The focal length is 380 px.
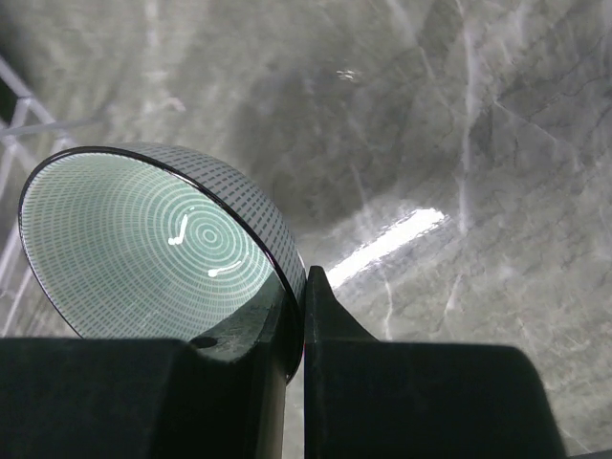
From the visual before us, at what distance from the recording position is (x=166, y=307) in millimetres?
170

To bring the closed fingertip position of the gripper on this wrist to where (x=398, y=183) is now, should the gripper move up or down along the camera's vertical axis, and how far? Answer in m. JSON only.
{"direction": "up", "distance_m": 0.038}

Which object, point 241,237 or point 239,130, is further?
point 239,130

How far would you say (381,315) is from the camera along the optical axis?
206 mm

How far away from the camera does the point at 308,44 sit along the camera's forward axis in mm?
157

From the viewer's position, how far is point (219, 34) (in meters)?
0.17

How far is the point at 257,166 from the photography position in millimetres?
194

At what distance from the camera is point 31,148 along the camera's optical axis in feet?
0.85

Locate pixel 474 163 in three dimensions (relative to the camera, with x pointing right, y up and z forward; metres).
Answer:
(0.066, 0.026, 0.152)

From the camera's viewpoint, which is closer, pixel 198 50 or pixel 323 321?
pixel 323 321

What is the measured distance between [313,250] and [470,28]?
123 mm

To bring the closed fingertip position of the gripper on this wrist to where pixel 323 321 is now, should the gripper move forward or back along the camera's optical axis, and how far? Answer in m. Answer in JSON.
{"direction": "back", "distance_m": 0.061}

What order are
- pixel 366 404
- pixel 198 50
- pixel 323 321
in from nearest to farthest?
pixel 366 404 → pixel 323 321 → pixel 198 50

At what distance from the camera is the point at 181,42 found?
180mm

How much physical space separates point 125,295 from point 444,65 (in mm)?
162

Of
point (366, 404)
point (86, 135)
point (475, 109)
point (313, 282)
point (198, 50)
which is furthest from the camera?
point (86, 135)

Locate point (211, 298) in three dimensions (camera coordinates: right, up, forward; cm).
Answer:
(-4.6, -3.2, 17.1)

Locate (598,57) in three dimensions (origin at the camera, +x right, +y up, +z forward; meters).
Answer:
(0.094, 0.056, 0.123)

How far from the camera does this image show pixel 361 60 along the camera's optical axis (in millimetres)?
152

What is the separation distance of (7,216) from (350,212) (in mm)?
305

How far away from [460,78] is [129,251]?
0.15 metres

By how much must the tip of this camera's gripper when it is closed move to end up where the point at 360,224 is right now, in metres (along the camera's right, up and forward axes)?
(0.029, 0.020, 0.037)

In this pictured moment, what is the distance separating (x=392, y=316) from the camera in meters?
0.20

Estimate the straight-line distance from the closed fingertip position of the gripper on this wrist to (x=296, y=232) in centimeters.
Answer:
5.6

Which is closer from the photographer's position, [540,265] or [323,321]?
[323,321]

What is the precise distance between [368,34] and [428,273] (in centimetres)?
11.0
